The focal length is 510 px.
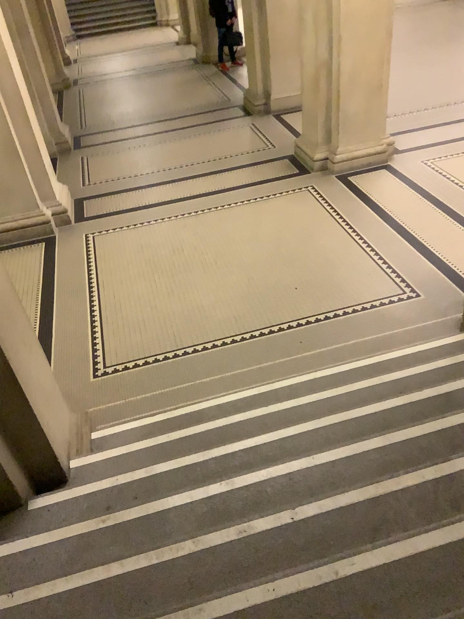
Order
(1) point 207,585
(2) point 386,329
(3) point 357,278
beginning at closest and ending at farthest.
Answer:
(1) point 207,585 → (2) point 386,329 → (3) point 357,278

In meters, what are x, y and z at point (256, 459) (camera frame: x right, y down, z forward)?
(0.13, 0.79, 2.57)

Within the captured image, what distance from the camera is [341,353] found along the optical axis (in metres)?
3.80

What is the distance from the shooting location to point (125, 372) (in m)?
3.94

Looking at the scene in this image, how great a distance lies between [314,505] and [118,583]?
0.79 metres

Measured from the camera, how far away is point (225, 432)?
2.92m

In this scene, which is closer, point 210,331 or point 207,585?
point 207,585

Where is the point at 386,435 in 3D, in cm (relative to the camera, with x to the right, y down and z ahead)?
(76, 64, 249)

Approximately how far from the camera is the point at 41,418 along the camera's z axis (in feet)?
8.26

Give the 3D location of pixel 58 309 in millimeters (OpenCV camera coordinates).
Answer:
(-1577, 61, 4660)

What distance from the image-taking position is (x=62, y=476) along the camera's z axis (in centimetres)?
274

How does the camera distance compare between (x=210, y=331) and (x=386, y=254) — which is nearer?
(x=210, y=331)

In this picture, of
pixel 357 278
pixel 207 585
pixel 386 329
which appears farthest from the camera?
pixel 357 278

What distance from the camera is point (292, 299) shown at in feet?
14.5

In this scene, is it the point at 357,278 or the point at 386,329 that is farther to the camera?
the point at 357,278

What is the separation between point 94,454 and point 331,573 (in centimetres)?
172

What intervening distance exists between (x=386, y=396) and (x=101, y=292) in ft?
9.50

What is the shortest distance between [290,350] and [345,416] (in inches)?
46.3

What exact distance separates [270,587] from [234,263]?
360 cm

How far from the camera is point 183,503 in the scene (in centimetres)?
228

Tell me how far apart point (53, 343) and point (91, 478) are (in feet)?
6.25

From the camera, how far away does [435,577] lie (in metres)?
1.60

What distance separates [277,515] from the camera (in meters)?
2.03
